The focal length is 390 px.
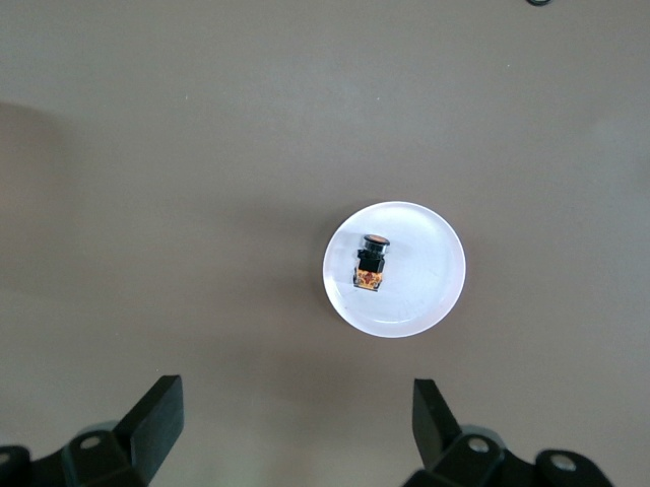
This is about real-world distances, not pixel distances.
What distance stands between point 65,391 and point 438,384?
55.8 cm

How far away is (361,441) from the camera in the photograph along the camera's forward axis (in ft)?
1.921

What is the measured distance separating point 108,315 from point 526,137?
2.020ft

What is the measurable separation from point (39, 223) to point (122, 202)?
0.413 feet

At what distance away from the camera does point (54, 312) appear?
1.853 ft

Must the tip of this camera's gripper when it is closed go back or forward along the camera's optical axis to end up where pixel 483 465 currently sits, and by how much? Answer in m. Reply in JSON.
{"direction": "back", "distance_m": 0.067}

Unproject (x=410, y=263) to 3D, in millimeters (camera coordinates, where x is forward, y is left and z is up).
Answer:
(522, -110, -24)

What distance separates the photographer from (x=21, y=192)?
0.530 m

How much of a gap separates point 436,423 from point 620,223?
52.5cm

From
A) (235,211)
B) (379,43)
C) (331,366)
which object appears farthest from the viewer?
(331,366)

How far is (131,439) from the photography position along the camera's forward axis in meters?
0.113

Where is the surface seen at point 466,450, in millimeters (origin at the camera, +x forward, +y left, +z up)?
(103, -37, -54)

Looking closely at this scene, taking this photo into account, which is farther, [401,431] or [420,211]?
[401,431]

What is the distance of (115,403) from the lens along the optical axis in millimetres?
591

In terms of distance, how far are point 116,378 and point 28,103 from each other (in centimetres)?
39.8

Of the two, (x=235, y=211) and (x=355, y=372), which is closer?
(x=235, y=211)

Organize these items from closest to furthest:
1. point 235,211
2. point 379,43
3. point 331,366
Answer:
point 379,43, point 235,211, point 331,366

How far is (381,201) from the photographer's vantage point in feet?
1.679

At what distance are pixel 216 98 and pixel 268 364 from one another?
36.9 centimetres

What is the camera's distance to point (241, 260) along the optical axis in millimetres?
536

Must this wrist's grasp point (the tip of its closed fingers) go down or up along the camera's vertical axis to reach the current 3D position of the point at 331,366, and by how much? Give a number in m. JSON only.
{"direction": "down", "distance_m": 0.115}

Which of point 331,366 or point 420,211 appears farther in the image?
point 331,366

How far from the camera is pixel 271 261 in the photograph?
53.5 centimetres

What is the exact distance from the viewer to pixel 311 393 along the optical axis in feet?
1.879

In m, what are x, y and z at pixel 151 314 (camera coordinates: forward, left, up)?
(0.558, 0.251, -0.098)

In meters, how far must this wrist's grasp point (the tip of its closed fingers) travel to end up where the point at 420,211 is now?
0.377

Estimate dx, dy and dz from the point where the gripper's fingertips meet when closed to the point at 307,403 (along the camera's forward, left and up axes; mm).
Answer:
(413, 19, -173)
